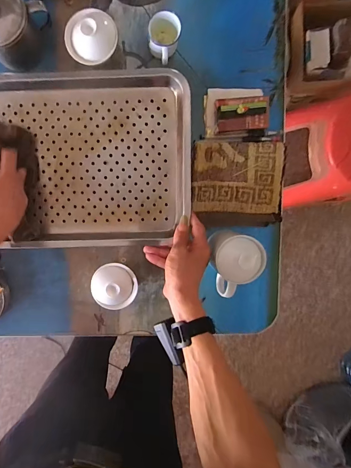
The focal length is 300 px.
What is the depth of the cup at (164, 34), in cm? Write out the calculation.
Endpoints: (170, 11), (156, 58)
Real size ≈ 8.0 cm
Apparent size = √((170 - 156)² + (58 - 11)²) = 49 px
Distance = focal length · real size / apparent size = 300 · 8.0 / 49 = 49.0 cm
